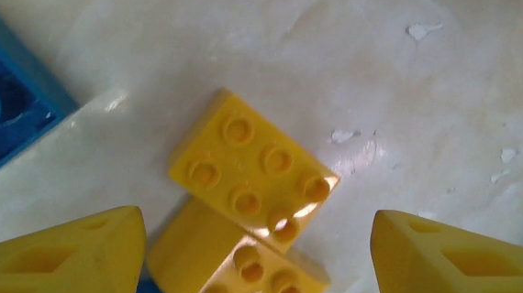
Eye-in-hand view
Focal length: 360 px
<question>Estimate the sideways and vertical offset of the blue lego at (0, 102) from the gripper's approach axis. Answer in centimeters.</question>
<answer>It's 6.7 cm to the left and 3.0 cm up.</answer>
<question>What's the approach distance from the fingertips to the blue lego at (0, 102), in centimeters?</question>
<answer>1.2 cm in the pointing direction.</answer>
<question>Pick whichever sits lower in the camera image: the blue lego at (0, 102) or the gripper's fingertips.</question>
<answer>The gripper's fingertips are lower in the camera image.</answer>
